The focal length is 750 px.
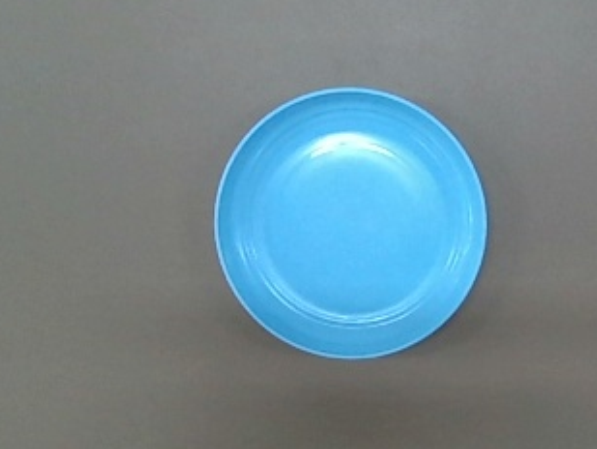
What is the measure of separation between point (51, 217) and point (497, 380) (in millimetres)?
364

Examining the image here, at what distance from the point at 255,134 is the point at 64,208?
0.163m

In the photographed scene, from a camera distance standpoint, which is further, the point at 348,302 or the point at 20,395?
the point at 20,395

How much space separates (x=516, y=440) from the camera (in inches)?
22.27

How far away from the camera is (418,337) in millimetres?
544

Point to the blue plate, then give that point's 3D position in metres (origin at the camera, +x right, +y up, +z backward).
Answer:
(350, 225), at (0.040, -0.001, -0.561)

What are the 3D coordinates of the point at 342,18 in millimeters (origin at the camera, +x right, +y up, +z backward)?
(33, 151, -549)

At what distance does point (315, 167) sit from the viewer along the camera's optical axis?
56.0 cm

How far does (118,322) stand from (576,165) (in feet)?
1.212

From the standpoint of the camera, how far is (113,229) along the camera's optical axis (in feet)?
1.948

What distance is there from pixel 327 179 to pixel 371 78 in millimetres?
81

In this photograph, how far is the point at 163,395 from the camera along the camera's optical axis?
0.604 meters

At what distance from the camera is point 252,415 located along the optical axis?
59.5cm

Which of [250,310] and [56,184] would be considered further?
[56,184]

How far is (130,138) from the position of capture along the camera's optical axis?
1.913ft

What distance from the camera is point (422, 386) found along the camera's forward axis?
22.52 inches

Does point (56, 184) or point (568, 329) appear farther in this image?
point (56, 184)

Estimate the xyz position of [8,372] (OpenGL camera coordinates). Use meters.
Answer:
(-0.225, -0.116, -0.620)
